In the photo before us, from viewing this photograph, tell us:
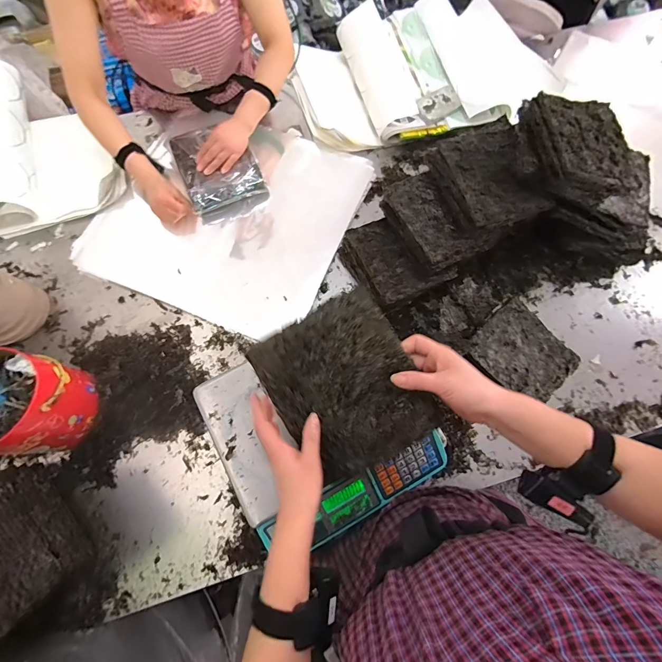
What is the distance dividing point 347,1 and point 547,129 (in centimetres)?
202.9

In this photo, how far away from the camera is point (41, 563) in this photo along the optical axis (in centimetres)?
49.6

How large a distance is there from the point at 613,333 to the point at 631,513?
0.604 meters

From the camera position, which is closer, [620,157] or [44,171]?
[620,157]

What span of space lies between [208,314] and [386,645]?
2.184 ft

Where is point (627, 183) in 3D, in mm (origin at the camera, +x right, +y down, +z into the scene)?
(555, -276, 628)

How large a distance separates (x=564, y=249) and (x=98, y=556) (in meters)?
1.165

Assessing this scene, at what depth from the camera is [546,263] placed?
2.683 feet

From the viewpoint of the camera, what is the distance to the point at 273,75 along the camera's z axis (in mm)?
855

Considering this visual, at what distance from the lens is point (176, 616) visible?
2.281 ft

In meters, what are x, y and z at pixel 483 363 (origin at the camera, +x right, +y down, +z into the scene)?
(0.322, 0.068, 0.708)

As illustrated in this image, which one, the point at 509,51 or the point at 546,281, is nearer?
the point at 546,281

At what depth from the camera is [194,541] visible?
62.5 centimetres

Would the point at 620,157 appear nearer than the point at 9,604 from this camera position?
No

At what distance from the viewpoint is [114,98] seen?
101.2 centimetres

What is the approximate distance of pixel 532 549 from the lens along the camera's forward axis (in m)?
0.298

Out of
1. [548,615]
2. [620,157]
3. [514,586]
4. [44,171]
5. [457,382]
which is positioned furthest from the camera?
[44,171]

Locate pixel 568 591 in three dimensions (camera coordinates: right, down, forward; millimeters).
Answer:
(173, 189, 244)

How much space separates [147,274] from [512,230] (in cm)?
88.8

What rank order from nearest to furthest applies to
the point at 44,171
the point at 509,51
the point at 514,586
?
the point at 514,586, the point at 44,171, the point at 509,51

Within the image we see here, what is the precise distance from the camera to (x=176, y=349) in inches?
29.15

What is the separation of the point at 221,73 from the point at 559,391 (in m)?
1.141

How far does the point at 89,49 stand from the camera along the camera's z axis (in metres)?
0.705
